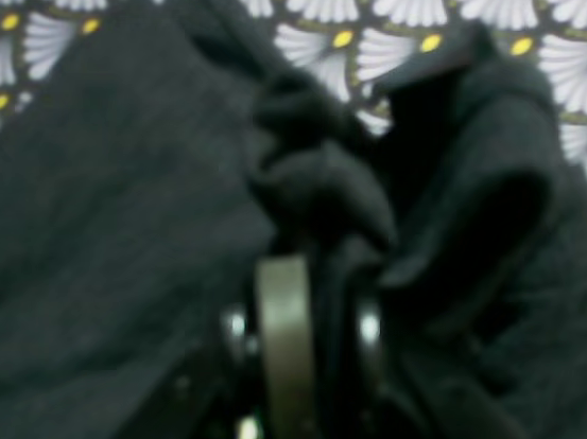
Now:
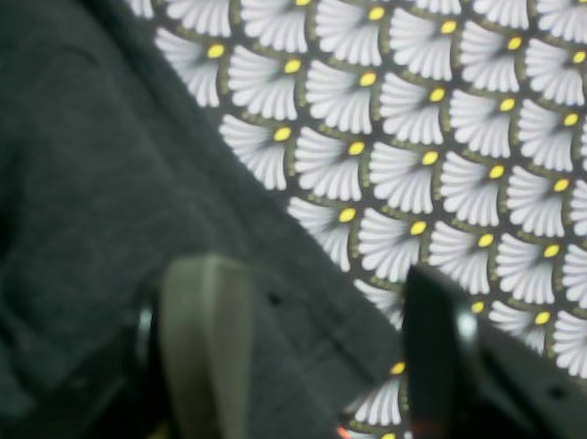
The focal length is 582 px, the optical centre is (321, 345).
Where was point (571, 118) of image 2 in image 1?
out of view
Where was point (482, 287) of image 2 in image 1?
out of view
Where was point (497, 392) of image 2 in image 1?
on the gripper
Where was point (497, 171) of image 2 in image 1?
out of view
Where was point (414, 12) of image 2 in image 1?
out of view
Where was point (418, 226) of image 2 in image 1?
out of view
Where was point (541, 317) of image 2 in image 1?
out of view
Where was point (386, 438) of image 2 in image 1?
out of view
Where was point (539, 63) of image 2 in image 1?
out of view
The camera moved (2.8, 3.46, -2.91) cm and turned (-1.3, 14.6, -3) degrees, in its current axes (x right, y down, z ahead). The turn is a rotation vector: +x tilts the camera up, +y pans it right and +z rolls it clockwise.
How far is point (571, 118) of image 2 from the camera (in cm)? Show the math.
Match in image 1: out of view, so can't triangulate
Estimated depth ≈ 23.2 cm
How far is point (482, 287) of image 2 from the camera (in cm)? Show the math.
Match in image 1: out of view, so can't triangulate
Estimated depth ≈ 22.4 cm
